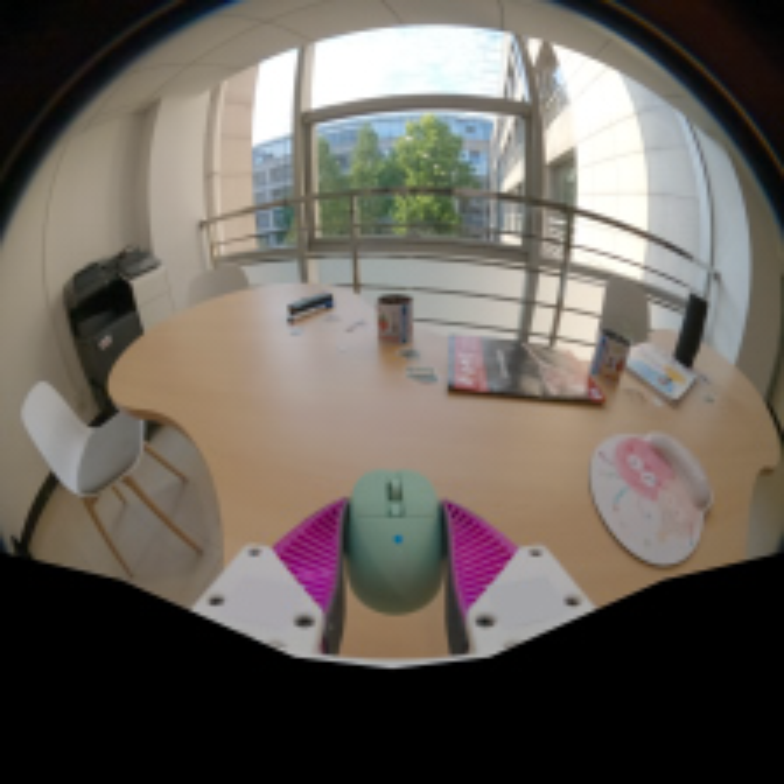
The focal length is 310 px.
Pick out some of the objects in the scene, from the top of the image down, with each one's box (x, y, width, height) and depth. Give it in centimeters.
- white chair: [189, 266, 59, 42], 135.2 cm
- white chair: [598, 276, 53, 67], 114.0 cm
- cylindrical can: [378, 294, 35, 49], 57.5 cm
- cylindrical can: [592, 329, 38, 49], 45.8 cm

